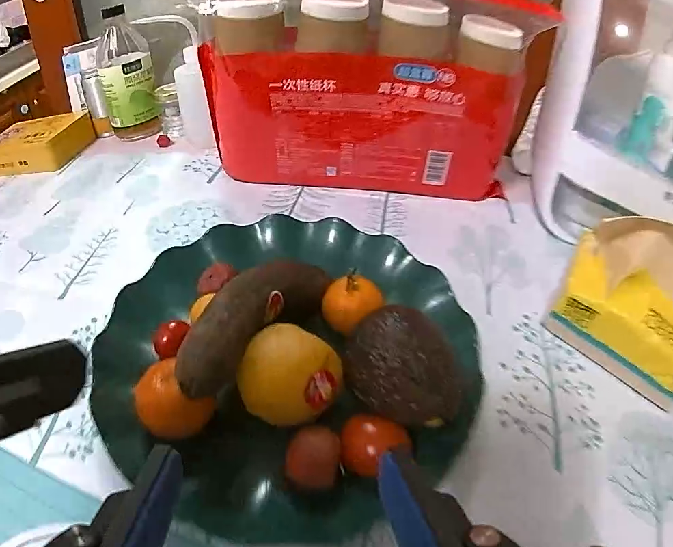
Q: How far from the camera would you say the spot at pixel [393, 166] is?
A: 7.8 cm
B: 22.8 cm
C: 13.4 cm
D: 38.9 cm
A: D: 38.9 cm
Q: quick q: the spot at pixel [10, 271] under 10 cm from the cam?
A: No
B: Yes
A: A: No
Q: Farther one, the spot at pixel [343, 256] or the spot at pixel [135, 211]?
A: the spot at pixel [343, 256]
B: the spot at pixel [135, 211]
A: B: the spot at pixel [135, 211]
